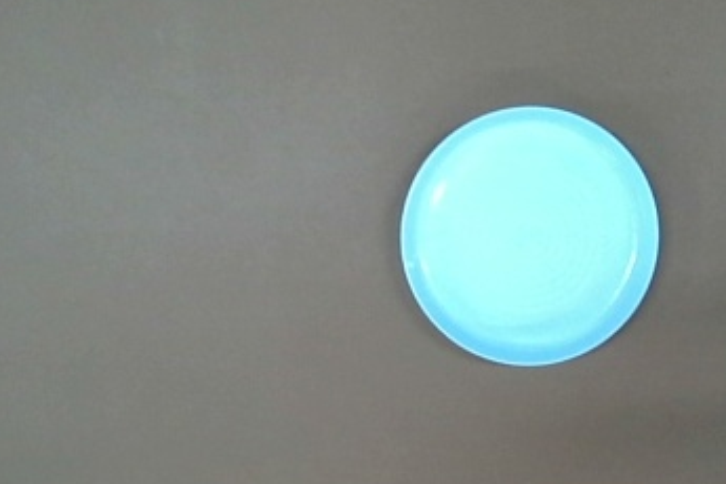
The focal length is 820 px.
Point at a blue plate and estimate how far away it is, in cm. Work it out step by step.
Pixel: (531, 222)
Endpoints: (530, 108), (530, 365)
Apparent size = 365 - 108 = 257 px
True size ~ 18.6 cm
Distance from the camera = focal length * true size / apparent size = 820 * 18.6 / 257 = 59.3 cm
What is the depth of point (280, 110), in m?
0.60
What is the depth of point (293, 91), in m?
0.59
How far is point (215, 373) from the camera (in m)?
0.63
